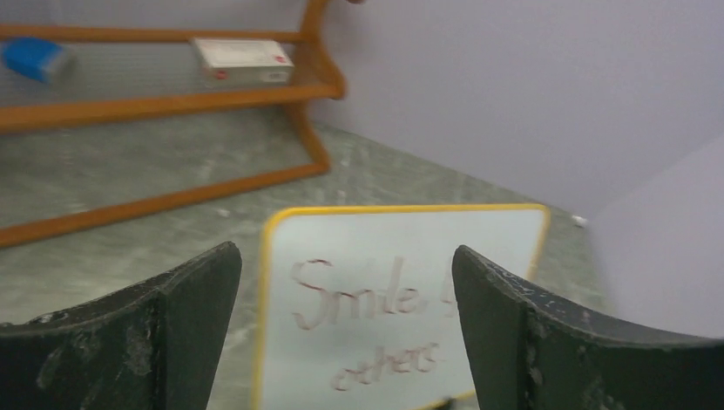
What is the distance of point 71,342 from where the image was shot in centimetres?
6.1

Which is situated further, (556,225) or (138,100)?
(556,225)

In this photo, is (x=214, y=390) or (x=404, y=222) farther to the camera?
(x=214, y=390)

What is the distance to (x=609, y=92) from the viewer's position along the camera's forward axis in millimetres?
679

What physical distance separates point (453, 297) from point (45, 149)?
1.864ft

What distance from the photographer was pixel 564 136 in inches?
29.89

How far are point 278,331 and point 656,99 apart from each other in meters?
0.768

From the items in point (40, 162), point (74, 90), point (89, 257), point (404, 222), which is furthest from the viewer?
point (40, 162)

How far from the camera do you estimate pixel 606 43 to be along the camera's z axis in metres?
0.611

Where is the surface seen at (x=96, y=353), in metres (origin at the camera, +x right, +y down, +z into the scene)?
(-0.048, 0.027, 0.067)

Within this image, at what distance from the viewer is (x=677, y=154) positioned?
0.776 meters

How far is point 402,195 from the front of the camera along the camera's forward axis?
0.732 m

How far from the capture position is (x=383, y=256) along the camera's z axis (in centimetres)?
36.5

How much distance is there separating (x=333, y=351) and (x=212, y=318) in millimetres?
278

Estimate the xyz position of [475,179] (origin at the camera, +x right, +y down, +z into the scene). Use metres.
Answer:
(0.260, -0.059, 0.863)

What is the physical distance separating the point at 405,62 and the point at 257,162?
0.311 metres

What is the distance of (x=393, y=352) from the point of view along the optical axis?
417mm

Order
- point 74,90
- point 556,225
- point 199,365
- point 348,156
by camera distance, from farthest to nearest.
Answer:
point 556,225 > point 348,156 > point 74,90 > point 199,365

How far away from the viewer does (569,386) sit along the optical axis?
0.066 meters

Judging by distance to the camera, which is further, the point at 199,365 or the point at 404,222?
the point at 404,222

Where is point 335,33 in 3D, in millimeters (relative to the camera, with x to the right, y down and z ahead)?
(-44, -287, 630)

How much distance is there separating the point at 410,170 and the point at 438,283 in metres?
0.406

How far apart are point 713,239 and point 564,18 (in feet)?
1.628
